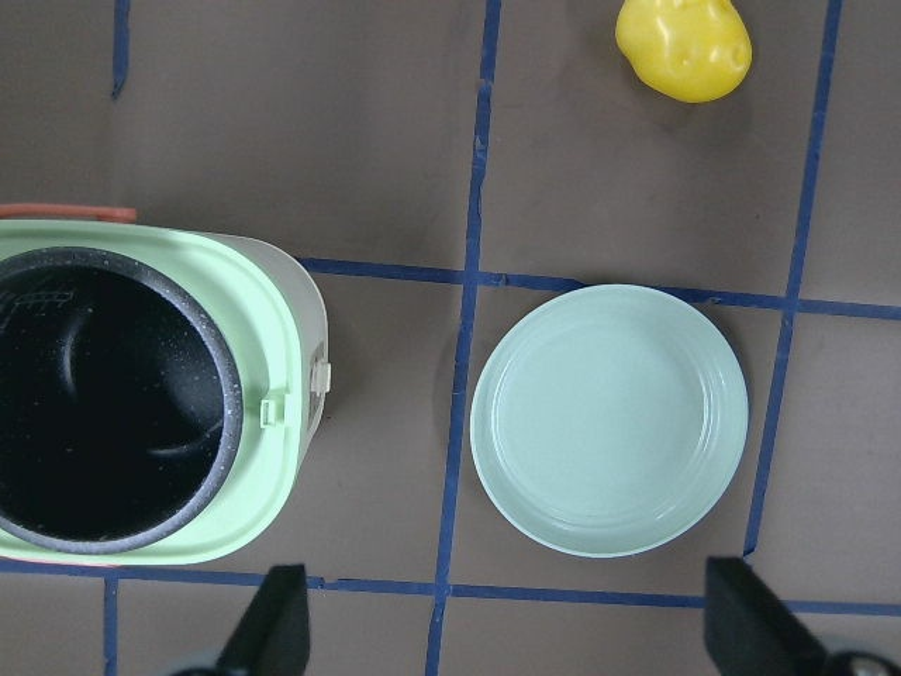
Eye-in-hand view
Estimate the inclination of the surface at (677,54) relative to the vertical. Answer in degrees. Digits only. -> 65
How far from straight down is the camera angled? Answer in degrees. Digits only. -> 9
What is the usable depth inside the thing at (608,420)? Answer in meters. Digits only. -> 0.013
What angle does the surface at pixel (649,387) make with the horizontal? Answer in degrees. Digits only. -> 2
